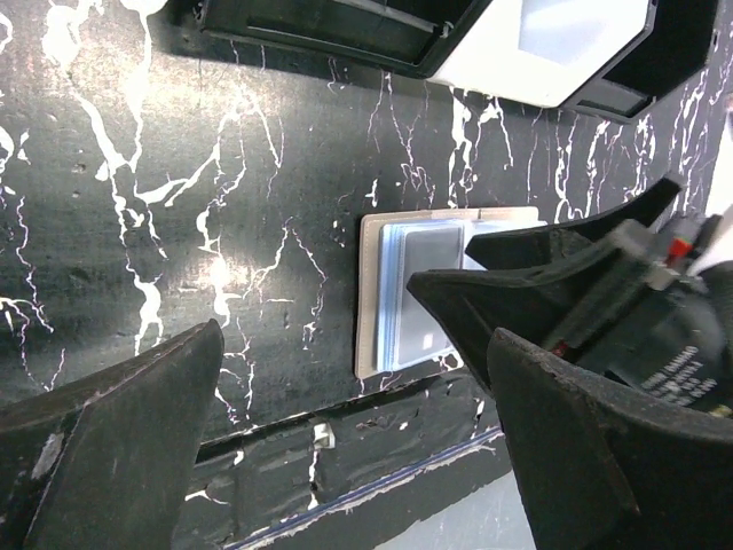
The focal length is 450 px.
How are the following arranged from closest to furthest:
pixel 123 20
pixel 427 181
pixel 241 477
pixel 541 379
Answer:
pixel 541 379 < pixel 123 20 < pixel 241 477 < pixel 427 181

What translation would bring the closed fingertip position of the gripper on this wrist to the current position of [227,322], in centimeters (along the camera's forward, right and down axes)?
(7.7, -6.4, 0.3)

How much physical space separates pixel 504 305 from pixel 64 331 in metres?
0.191

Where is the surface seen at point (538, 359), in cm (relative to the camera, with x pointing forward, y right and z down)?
(11.1, 4.5, 2.0)

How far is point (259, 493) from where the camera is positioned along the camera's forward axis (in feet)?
0.868

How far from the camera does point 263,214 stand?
0.741 feet

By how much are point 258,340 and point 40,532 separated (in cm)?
17.0

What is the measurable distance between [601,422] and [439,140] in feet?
0.777

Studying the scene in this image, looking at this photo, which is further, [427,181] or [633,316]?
[427,181]

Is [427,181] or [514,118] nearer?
[427,181]

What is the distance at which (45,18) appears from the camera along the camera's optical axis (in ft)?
0.522

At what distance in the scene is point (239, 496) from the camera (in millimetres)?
257

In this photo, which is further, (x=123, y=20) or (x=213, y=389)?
(x=123, y=20)

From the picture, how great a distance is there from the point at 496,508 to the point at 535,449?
0.390 m

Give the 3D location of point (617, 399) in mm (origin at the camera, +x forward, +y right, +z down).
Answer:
(85, 50, 23)

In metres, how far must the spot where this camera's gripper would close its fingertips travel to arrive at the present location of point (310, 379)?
0.127

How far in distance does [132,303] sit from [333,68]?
5.98 inches

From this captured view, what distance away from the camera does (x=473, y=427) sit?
38.6 cm

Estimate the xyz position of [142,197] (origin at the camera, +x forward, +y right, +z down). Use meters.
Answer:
(0.190, -0.092, -0.034)

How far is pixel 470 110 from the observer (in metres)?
0.298

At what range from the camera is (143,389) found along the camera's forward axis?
0.316ft

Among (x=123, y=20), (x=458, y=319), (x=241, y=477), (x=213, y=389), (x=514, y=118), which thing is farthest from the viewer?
(x=514, y=118)

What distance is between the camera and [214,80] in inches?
7.79

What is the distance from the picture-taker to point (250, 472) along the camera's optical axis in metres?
0.258

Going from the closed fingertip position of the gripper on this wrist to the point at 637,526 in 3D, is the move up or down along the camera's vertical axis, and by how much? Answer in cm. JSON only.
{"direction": "down", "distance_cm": 2.0}

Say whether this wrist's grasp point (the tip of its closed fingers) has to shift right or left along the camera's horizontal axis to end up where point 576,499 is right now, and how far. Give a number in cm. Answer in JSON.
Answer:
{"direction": "right", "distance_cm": 4.5}

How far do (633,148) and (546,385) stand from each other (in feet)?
1.475
